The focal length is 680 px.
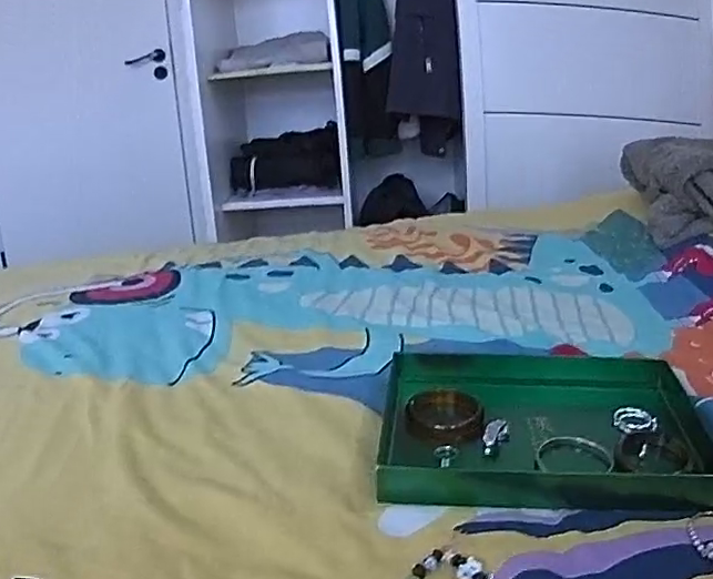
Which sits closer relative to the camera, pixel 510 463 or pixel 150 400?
pixel 510 463

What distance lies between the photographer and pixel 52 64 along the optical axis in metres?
2.30

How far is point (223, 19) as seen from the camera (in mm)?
2046

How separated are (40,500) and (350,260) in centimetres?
74.3

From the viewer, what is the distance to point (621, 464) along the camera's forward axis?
55.2cm

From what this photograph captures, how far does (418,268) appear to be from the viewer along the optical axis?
111.1 cm

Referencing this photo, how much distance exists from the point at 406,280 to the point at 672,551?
2.174 feet

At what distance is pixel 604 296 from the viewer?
0.96 meters

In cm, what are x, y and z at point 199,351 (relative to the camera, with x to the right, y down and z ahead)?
(-19.4, 7.5, 82.7)

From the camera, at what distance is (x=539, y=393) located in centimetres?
68.9

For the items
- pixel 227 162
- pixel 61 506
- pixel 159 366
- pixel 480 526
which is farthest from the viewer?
pixel 227 162

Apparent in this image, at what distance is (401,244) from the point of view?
1.28 metres

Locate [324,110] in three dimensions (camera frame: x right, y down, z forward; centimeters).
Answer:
(-9.5, -60.6, 225.6)

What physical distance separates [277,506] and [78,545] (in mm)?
163

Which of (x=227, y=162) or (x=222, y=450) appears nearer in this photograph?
(x=222, y=450)

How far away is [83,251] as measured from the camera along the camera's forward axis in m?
2.53

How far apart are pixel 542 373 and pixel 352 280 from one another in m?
0.43

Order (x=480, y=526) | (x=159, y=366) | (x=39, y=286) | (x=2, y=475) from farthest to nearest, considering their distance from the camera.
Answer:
(x=39, y=286)
(x=159, y=366)
(x=2, y=475)
(x=480, y=526)

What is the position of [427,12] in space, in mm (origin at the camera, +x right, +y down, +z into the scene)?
(205, -743, 1723)

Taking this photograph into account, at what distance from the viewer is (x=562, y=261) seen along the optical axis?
113.0 cm

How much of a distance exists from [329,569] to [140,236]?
2226 millimetres

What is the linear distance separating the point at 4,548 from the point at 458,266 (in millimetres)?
843

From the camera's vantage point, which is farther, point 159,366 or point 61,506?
point 159,366
